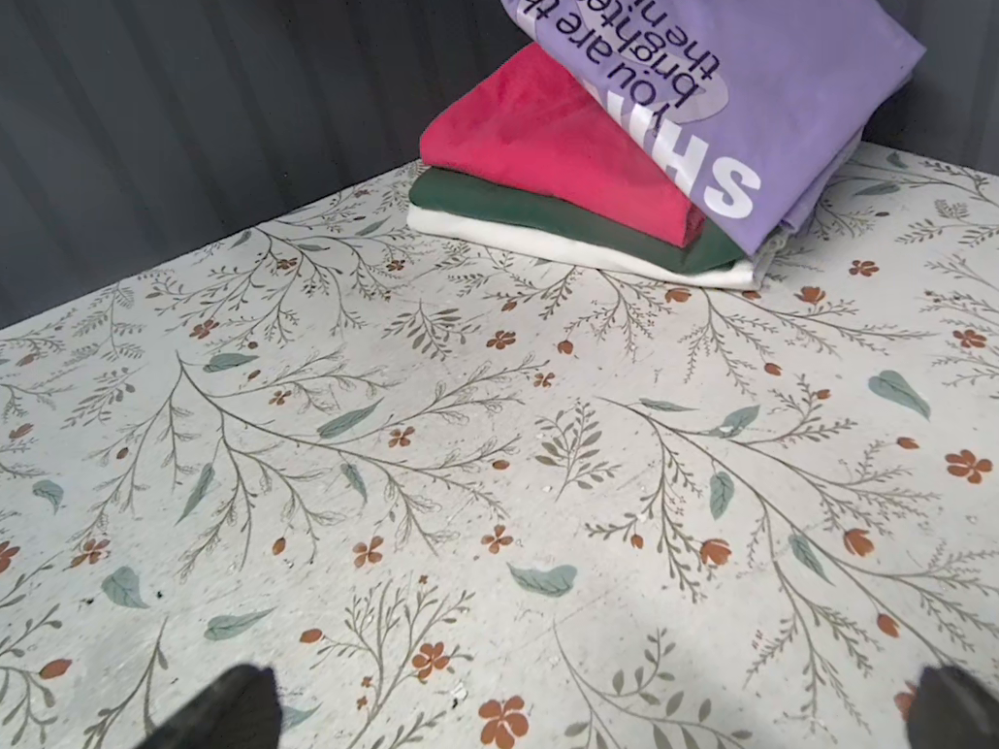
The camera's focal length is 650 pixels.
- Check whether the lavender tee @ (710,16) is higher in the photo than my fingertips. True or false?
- true
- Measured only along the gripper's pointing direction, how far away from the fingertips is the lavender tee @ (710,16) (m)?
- 0.347m
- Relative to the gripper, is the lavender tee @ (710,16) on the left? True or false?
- false
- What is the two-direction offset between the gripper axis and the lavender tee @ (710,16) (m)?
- 0.071m to the right; 0.068m up
